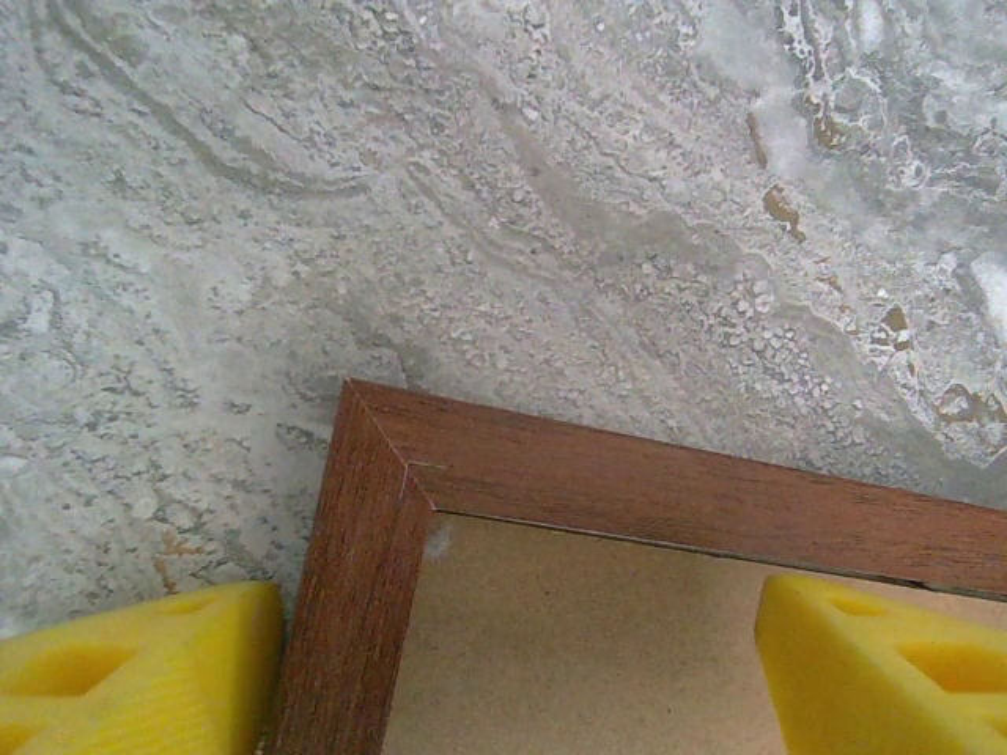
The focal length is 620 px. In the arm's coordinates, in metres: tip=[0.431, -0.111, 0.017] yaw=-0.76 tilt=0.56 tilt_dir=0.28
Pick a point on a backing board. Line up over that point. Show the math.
Backing board: at (600, 645)
Where the gripper would land: (520, 610)
Gap right in the picture ≈ 0.013 m
Gap up in the picture ≈ -0.007 m
Picture right, in the arm's axes = (cos(yaw), sin(yaw)) = (cos(-0.76), sin(-0.76)) = (0.725, -0.689)
Picture up, in the arm's axes = (-sin(yaw), cos(yaw)) = (0.689, 0.725)
Move = gap right * picture right + gap up * picture up = 0.013 * (0.725, -0.689) + (-0.007) * (0.689, 0.725) = (0.005, -0.014) m
New position = tip + move = (0.431, -0.111) + (0.005, -0.014) = (0.436, -0.125) m
Distance to move = sqrt(0.005^2 + (-0.014)^2) = 0.015 m
Lined up before moving (within 0.02 m)? 0.015 < 0.02, so yes
